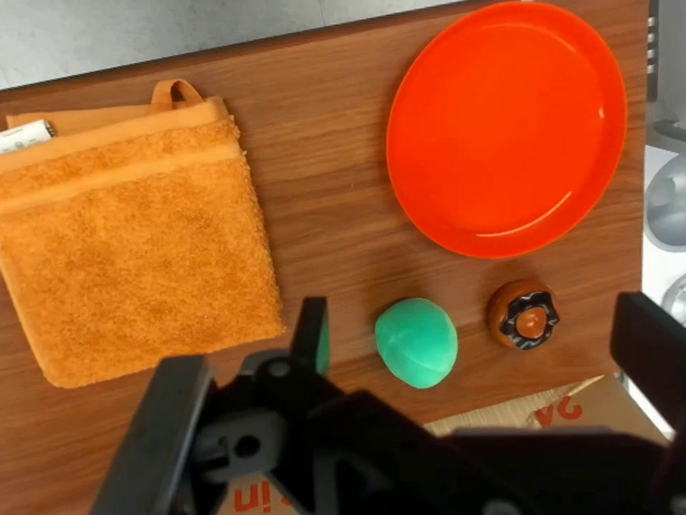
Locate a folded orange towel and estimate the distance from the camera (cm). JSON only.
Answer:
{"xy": [136, 251], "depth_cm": 36.9}

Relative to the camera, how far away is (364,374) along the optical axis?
460 mm

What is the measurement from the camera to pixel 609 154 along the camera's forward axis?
0.402 m

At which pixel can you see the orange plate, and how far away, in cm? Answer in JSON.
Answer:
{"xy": [504, 129], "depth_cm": 39.2}

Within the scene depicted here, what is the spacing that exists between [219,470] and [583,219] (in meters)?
0.410

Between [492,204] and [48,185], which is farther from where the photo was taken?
[492,204]

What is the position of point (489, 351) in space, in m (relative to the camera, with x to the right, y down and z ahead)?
(0.135, 0.086, 0.472)

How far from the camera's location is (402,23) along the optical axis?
1.177 ft

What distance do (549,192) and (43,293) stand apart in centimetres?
37.8

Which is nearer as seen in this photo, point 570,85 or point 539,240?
point 570,85

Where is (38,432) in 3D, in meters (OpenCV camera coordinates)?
(-0.240, 0.138, 0.433)

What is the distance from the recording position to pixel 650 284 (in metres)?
0.915

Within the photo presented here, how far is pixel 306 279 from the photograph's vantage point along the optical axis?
419 millimetres

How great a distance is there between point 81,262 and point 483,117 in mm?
301

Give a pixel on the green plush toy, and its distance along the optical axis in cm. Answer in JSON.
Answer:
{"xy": [416, 344], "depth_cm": 39.0}

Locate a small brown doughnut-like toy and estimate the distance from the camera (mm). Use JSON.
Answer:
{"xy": [522, 315], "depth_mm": 432}

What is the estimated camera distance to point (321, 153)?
384 mm

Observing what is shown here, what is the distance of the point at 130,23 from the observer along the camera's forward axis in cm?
85.1

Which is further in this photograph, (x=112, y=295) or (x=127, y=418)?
(x=127, y=418)

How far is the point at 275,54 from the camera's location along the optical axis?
13.99 inches
